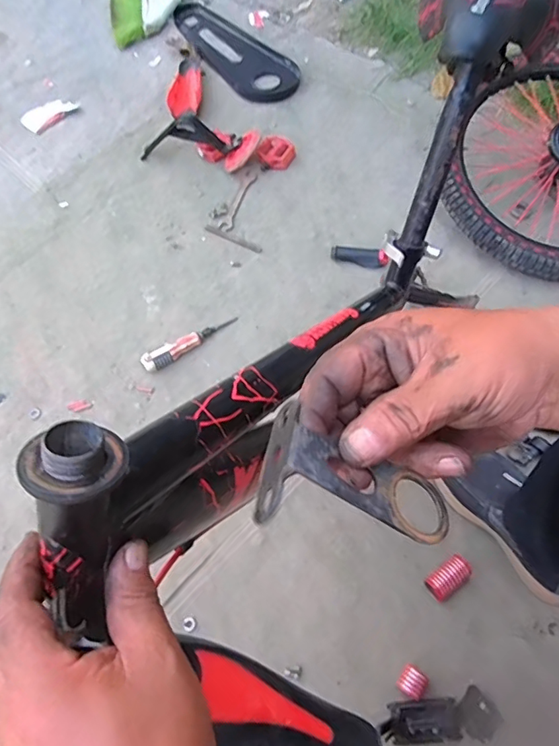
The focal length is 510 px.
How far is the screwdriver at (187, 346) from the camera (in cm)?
93.0
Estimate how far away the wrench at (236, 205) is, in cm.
108.8
